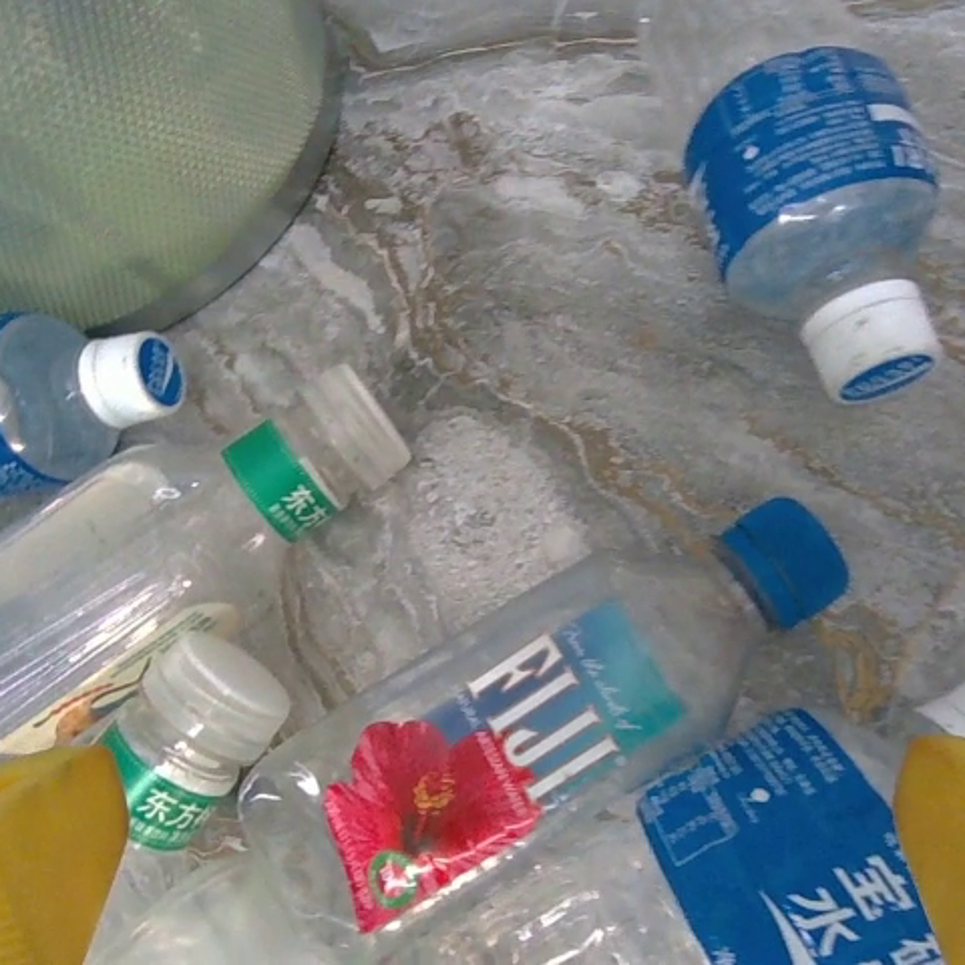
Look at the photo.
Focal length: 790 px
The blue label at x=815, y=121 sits 7.4 inches from the gripper's fingertips.
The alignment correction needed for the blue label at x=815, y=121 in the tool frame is 3.2 inches right and 2.8 inches up.
